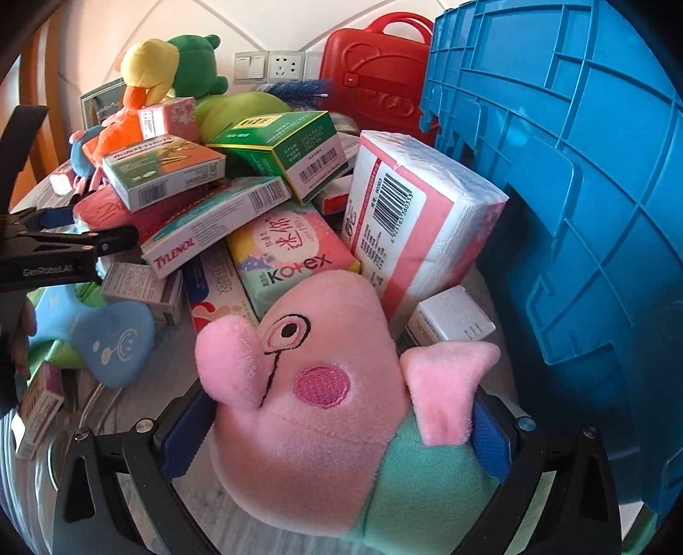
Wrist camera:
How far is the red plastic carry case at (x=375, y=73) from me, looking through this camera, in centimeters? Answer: 34.1 centimeters
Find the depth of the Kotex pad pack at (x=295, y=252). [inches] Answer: 6.4 inches
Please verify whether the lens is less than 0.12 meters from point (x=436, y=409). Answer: yes
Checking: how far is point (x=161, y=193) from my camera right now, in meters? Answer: 0.149 meters
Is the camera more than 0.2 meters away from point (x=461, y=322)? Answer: no
